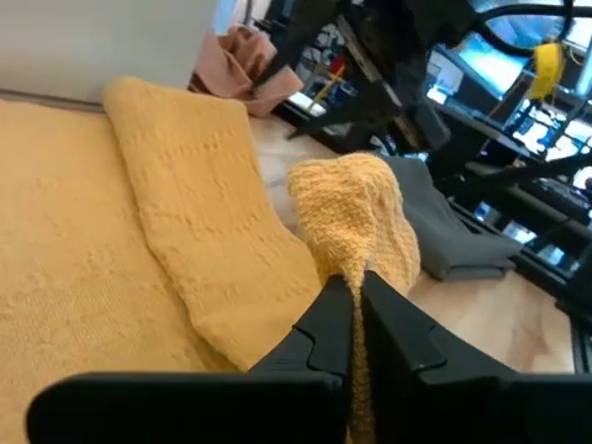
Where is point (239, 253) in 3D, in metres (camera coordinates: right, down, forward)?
(-0.034, 0.019, 0.242)

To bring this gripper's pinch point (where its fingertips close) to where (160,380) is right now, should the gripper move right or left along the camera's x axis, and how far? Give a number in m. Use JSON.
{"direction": "left", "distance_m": 0.026}

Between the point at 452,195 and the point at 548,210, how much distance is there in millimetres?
423

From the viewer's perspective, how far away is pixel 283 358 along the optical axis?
0.204 feet

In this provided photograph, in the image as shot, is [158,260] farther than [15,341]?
Yes

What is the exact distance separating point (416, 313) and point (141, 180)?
216mm

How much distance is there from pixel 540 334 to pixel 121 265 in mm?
370

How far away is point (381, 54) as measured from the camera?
28.5 cm

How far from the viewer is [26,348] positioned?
0.467ft

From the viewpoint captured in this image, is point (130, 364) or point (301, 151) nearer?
point (130, 364)

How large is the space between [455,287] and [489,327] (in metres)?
0.051

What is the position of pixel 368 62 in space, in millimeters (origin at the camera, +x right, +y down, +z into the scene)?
(53, -116, 289)

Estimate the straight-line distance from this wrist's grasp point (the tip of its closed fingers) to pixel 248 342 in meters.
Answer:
0.087

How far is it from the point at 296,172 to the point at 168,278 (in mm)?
110

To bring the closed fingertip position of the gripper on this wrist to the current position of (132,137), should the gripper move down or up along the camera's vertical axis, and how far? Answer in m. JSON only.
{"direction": "up", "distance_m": 0.077}

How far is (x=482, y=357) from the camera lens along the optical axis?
62 millimetres

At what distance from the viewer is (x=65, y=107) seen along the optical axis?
0.318 m

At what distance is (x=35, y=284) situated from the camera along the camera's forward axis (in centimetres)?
16.8

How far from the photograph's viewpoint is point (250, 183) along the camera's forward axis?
0.284 m

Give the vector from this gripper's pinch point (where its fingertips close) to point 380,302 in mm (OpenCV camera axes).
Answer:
(4, -3, -24)

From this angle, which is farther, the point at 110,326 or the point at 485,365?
the point at 110,326

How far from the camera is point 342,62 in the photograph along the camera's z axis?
31.0cm

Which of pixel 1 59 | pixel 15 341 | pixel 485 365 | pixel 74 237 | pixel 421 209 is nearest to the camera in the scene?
pixel 485 365

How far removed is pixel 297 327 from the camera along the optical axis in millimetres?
73

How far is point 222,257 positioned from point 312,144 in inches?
15.75

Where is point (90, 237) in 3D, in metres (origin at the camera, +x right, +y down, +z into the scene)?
(-0.105, 0.008, 0.207)

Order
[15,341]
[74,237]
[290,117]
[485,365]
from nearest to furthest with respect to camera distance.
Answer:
1. [485,365]
2. [15,341]
3. [74,237]
4. [290,117]
